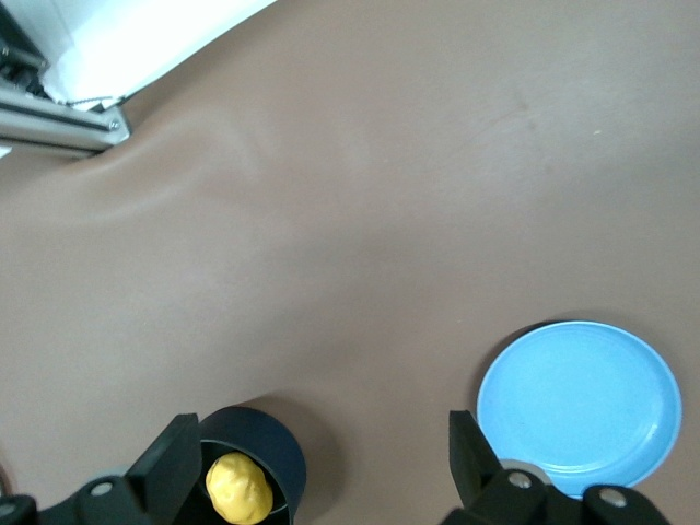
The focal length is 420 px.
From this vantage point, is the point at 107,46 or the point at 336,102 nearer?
the point at 336,102

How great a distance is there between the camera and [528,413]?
0.46 meters

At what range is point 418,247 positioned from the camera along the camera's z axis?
0.46 meters

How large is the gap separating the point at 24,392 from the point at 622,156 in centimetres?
78.8

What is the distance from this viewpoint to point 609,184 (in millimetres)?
421

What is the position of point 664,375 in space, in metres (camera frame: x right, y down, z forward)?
(0.312, 0.112, 0.419)

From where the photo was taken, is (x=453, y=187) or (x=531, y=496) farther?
(x=453, y=187)

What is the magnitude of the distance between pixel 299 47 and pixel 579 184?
0.32 m

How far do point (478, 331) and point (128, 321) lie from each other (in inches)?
16.84

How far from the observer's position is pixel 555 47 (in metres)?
0.41

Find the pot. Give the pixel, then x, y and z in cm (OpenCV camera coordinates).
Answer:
[268,453], at (-9.1, 20.5, 45.7)

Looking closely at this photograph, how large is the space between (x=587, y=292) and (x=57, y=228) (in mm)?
629

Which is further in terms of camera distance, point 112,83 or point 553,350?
point 112,83

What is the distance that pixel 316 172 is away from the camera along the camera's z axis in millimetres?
467

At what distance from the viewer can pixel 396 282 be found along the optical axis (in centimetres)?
47.1

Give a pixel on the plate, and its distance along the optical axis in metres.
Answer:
(579, 406), 0.450 metres

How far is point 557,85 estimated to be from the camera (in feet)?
1.36

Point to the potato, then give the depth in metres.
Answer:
[238,488], 0.486 metres

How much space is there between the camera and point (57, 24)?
493mm

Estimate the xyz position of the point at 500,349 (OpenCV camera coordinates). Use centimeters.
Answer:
(16.2, 9.3, 46.2)
